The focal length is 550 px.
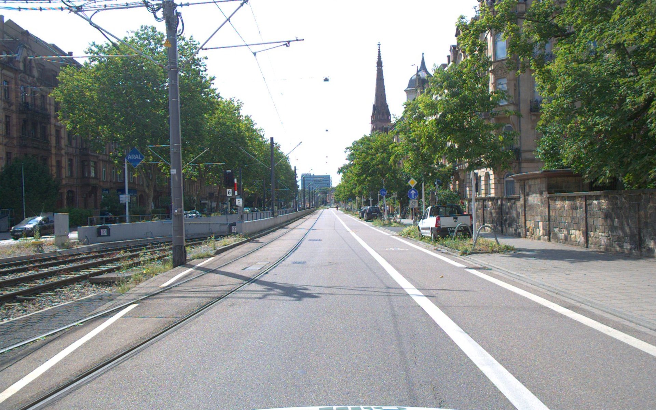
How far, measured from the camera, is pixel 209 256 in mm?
17745

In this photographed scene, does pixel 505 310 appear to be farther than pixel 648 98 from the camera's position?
No

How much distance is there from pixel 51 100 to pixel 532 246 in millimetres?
62452

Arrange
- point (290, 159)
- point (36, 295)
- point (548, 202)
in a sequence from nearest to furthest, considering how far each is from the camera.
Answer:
point (36, 295) < point (548, 202) < point (290, 159)

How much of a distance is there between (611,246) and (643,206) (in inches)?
82.8

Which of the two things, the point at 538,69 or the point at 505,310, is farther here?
the point at 538,69

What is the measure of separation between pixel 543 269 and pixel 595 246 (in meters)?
5.93

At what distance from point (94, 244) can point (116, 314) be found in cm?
2199

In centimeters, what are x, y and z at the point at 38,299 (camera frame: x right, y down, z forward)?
(-582, 185, 1088)

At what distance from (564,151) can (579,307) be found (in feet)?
29.7

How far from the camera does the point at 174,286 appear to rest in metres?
11.1

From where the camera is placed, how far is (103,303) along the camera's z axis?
9.06 meters

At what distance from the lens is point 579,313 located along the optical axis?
801 centimetres

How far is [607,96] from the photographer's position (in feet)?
49.1

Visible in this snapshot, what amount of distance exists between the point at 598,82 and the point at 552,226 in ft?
23.3

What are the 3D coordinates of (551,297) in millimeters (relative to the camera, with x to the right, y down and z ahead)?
(3704, 1546, 9360)

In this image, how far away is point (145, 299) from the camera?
9343 mm

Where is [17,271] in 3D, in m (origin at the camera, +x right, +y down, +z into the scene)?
(-9.39, 1.99, 16.37)

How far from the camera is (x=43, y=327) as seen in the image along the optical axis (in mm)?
7218

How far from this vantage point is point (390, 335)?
6572 millimetres

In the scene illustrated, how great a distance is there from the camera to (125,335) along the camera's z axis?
21.9ft

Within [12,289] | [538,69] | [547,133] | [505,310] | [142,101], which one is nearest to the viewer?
[505,310]

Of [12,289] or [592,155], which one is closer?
[12,289]
